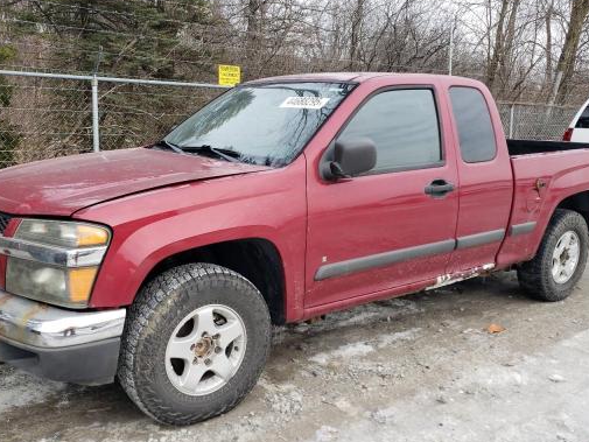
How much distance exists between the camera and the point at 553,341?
4131 mm

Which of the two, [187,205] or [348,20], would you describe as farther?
[348,20]

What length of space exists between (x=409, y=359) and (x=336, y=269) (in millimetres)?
898

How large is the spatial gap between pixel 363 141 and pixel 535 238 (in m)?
2.25

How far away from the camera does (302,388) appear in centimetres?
331

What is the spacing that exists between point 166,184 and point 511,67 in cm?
1623

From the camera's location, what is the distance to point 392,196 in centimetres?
349

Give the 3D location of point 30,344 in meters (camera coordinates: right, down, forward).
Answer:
(-1.13, 0.53, 2.44)

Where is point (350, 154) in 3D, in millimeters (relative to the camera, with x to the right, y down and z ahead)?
(296, -350, 3082)

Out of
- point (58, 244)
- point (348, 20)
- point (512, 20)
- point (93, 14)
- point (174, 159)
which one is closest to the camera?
point (58, 244)

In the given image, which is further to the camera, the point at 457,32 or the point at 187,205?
the point at 457,32

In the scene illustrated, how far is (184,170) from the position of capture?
303cm

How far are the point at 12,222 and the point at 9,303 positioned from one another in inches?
14.6

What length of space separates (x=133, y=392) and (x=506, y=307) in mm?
3337

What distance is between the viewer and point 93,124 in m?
6.58

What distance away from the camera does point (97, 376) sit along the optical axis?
2544 millimetres

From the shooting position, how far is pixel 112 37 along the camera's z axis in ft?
32.3

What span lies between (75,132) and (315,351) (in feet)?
16.5

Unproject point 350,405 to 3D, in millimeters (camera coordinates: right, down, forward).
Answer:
(306, 1007, 3128)

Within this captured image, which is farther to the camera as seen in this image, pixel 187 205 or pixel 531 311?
pixel 531 311

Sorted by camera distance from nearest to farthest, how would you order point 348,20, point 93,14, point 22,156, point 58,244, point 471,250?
1. point 58,244
2. point 471,250
3. point 22,156
4. point 93,14
5. point 348,20

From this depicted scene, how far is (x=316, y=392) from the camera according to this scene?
3.27 m

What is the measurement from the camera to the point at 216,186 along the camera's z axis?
2.85m
